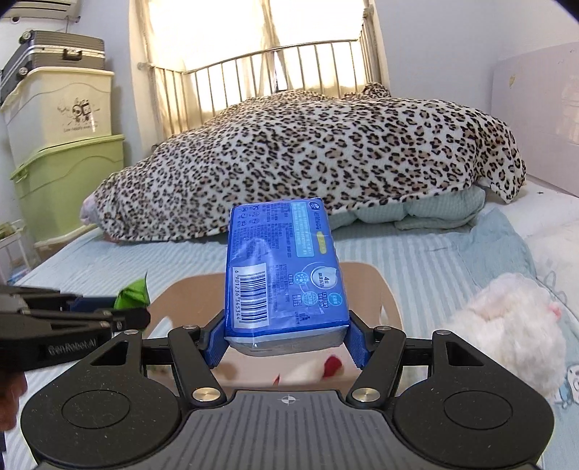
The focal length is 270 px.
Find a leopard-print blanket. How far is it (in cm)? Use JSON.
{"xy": [311, 159], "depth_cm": 63.2}
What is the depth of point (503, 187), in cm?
54.6
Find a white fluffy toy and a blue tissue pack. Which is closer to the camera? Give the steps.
White fluffy toy: pixel (507, 325), depth ≈ 18.7 cm
Blue tissue pack: pixel (284, 268), depth ≈ 13.2 cm
Depths: 13.2 < 18.7
Closer: blue tissue pack
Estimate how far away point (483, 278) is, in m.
0.44
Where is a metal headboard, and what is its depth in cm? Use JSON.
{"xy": [275, 72], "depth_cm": 167.3}
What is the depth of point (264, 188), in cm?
68.3
